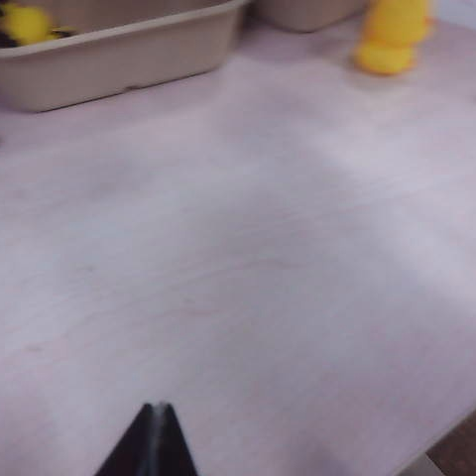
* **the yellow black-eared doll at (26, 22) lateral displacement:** left: 4.1 inches
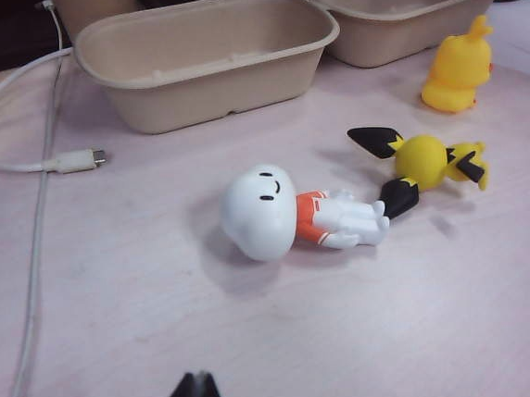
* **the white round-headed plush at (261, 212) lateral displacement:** right: 0.7 inches
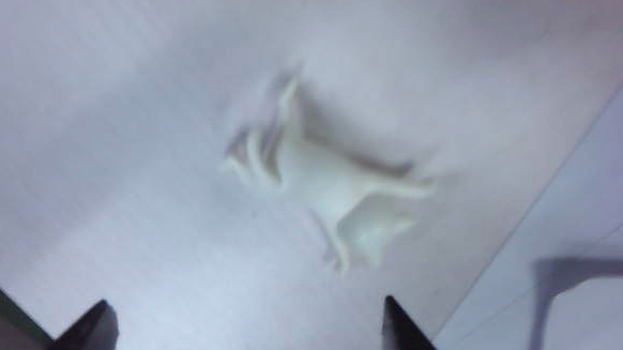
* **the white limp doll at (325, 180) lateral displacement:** right: 0.7 inches
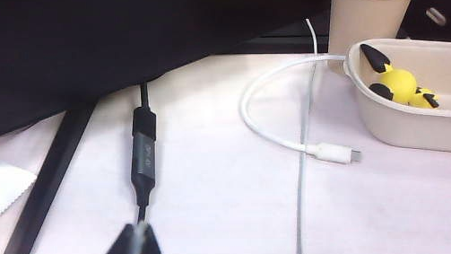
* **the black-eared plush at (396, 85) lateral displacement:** right: 7.4 inches
